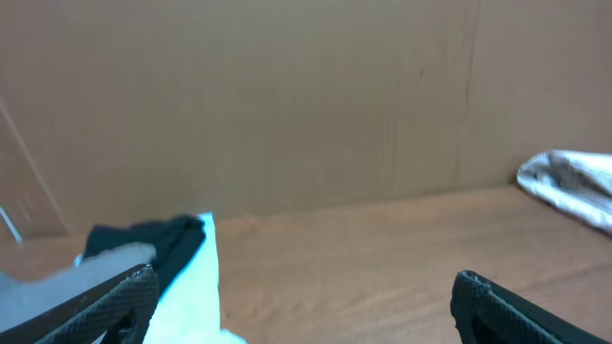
1. Does the spot at pixel (102, 99) appear closer to the camera than the spot at pixel (322, 298) in this picture? Return a boolean.
False
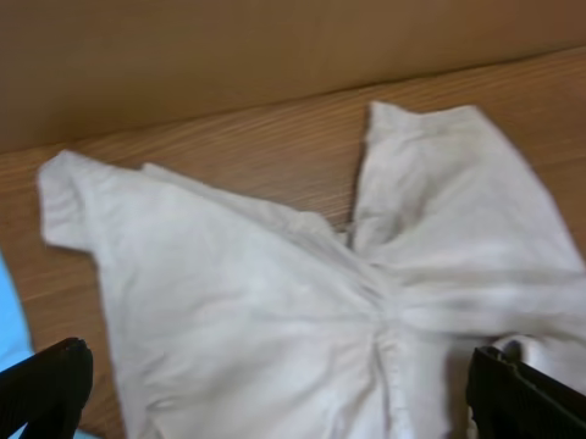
2. Does the spot at pixel (449, 51) appear closer to the camera than the spot at pixel (265, 410) in this picture? Return a boolean.
False
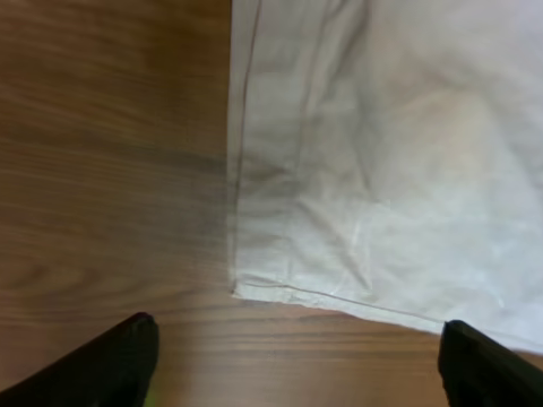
3. Does the spot at pixel (65, 311) appear closer to the camera than the spot at pixel (244, 158) in this picture? Return a boolean.
False
